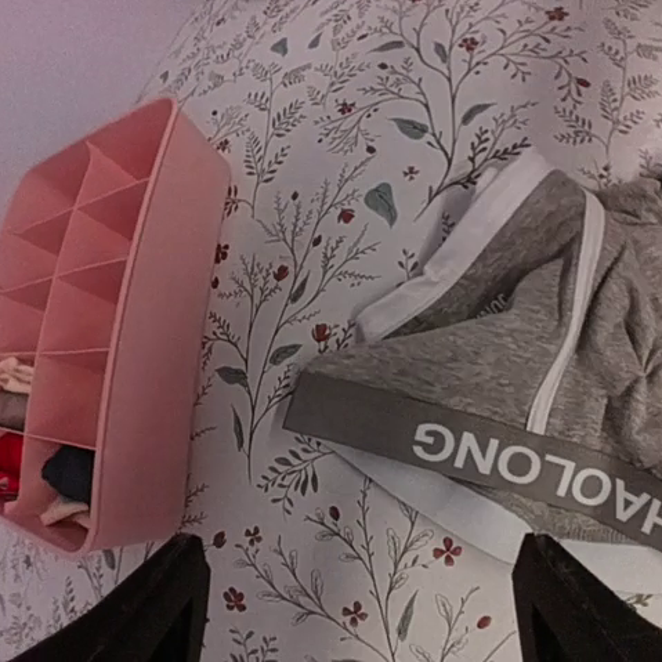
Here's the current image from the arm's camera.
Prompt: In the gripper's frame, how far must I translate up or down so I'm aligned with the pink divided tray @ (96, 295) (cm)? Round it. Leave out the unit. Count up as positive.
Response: -3

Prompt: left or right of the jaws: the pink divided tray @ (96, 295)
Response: left

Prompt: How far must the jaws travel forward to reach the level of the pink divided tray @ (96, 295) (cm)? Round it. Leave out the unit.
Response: 24

